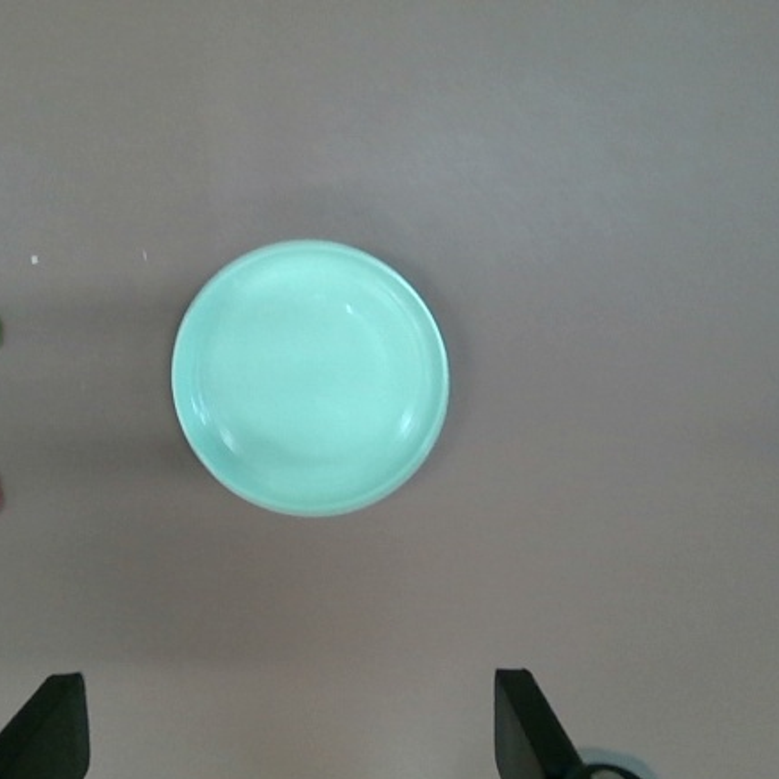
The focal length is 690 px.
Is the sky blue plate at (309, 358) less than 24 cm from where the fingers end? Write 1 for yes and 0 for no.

0

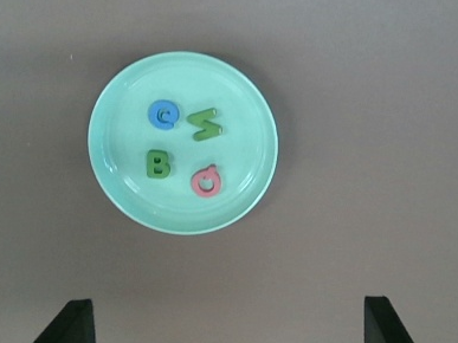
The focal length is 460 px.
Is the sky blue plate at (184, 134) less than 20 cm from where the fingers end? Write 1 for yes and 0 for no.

0

